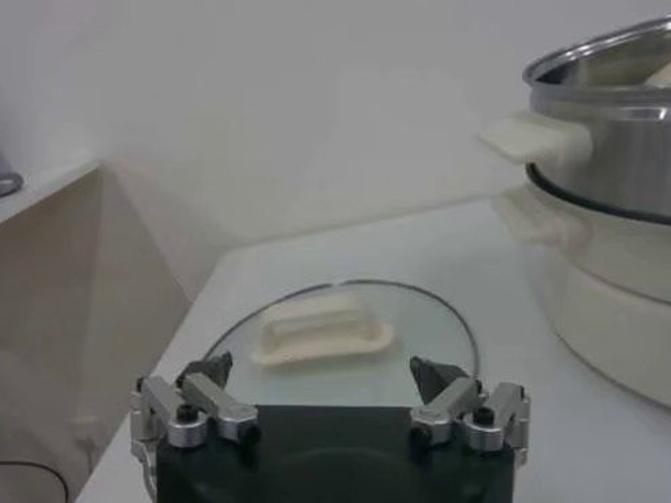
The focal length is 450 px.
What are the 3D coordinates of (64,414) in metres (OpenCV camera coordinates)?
(-0.626, 0.377, 0.989)

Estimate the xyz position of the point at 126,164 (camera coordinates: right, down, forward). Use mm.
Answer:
(-351, -145, 730)

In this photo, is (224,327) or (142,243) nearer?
(224,327)

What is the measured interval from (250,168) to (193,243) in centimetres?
17.7

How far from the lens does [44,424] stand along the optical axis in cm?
100.9

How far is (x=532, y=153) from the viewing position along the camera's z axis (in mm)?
278

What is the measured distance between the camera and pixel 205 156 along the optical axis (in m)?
0.715

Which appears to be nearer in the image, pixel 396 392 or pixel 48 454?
pixel 396 392

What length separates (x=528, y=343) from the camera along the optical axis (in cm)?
41.1

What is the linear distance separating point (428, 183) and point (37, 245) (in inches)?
28.20

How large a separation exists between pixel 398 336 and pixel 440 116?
36.0 centimetres

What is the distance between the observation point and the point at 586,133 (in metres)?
0.273

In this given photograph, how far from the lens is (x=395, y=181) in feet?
2.327

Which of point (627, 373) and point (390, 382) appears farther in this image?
point (390, 382)

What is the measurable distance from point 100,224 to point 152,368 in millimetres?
320

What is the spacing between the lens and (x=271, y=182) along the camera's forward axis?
724 millimetres

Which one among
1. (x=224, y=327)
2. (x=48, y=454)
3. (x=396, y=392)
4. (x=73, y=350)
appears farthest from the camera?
(x=48, y=454)

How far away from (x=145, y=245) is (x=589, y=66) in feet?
2.292

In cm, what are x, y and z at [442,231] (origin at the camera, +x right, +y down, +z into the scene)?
(14.8, -2.8, 64.1)

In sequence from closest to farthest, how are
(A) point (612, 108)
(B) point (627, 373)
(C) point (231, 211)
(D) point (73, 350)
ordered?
1. (A) point (612, 108)
2. (B) point (627, 373)
3. (C) point (231, 211)
4. (D) point (73, 350)

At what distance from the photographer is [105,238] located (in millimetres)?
789

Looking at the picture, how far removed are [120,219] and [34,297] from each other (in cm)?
27.9

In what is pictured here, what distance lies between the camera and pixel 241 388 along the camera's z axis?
43.4 cm
